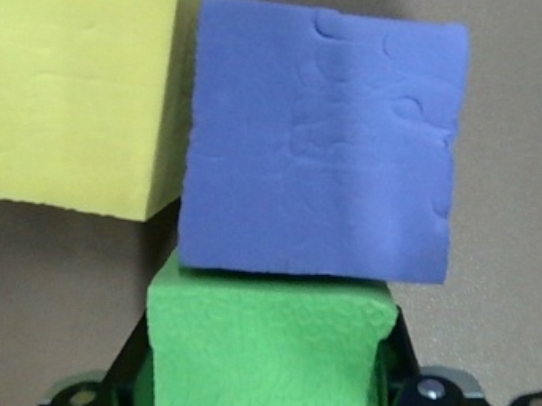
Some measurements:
What depth does the camera see the green block at (266, 387) at? (Unit: meters)
0.131 m
Give me the direct distance from the purple block at (323, 139) to the green block at (266, 387). (Unit: meters)
0.055 m
Would the purple block at (323, 139) go between two walls 0.03 m apart? Answer yes or no.
no
